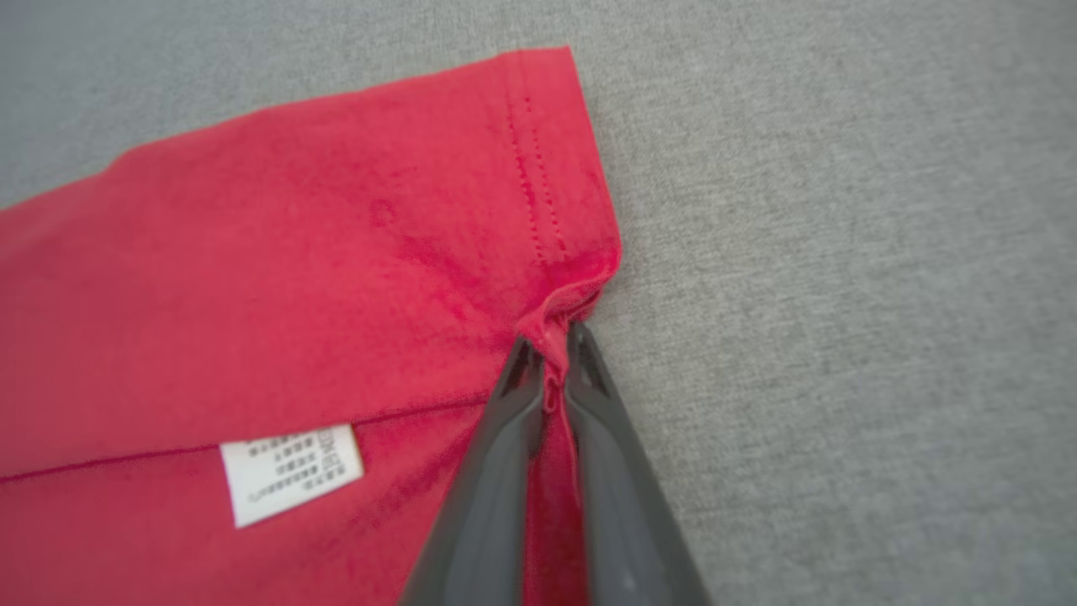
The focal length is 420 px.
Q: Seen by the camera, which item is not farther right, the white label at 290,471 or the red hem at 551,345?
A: The white label
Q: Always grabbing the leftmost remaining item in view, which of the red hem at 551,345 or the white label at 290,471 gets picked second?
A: The red hem
